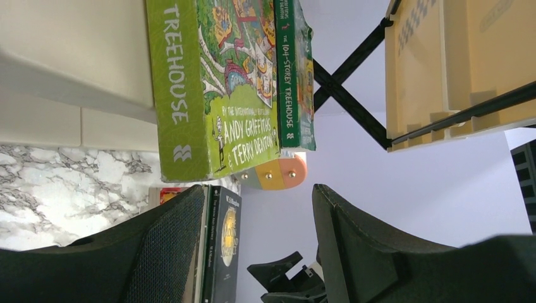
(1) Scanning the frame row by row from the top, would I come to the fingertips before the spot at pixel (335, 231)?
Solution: yes
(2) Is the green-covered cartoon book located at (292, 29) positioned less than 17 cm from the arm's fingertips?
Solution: no
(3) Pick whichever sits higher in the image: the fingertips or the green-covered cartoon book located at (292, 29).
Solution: the green-covered cartoon book located at (292, 29)
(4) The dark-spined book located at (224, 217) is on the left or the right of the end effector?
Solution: left
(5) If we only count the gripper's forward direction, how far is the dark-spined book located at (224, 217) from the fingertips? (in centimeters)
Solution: 15.0 cm
